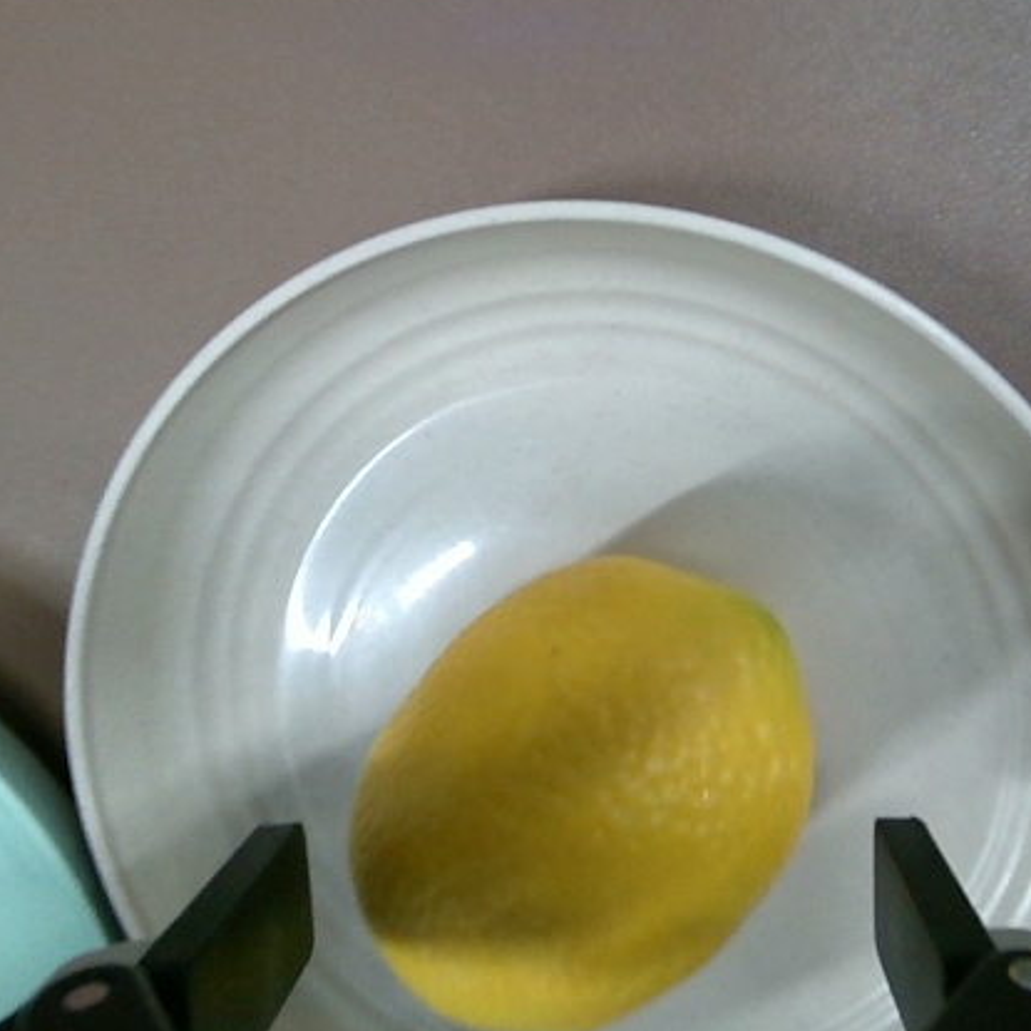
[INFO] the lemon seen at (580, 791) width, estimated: 0.073 m
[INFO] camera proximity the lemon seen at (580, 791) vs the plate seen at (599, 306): the lemon
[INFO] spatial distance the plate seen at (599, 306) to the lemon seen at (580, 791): 0.080 m
